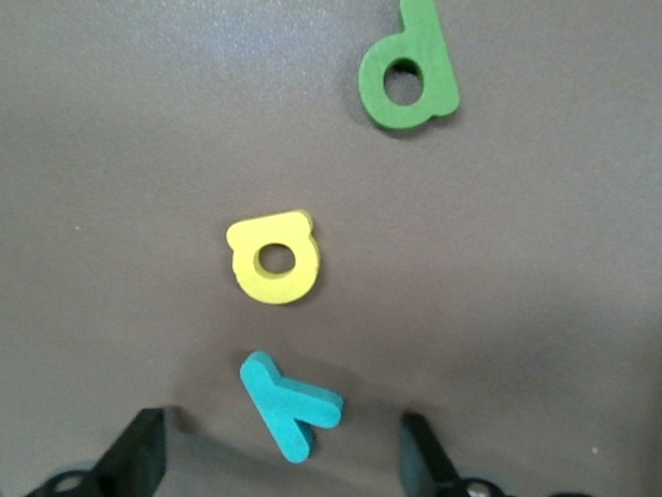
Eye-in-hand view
<question>What is the distance between the camera and pixel (569, 177)? (Unit: mm) Reply in plain English.</question>
<answer>That's 133 mm.</answer>
<question>What is the distance between the camera and pixel (396, 71)? (Unit: mm) Reply in plain English.</question>
<answer>That's 132 mm.</answer>
<question>What is the distance between the camera and pixel (149, 72)? (Unit: mm) Reply in plain English.</question>
<answer>That's 139 mm.</answer>
<question>What is the distance between the camera and pixel (650, 76)? (Unit: mm) Reply in plain English.</question>
<answer>That's 128 mm.</answer>
<question>What is the distance between the camera and pixel (480, 6)? (Unit: mm) Reply in plain English.</question>
<answer>That's 129 mm.</answer>
<question>What is the distance between the camera and pixel (277, 98)? (Unit: mm) Reply in plain English.</question>
<answer>That's 137 mm.</answer>
<question>Would you say pixel (565, 42) lies more than 55 mm from where the camera is? True or false?</question>
<answer>True</answer>
<question>Now find how far pixel (569, 177) is from pixel (565, 42). (Unit: mm) Reply in plain English.</question>
<answer>Approximately 35 mm.</answer>
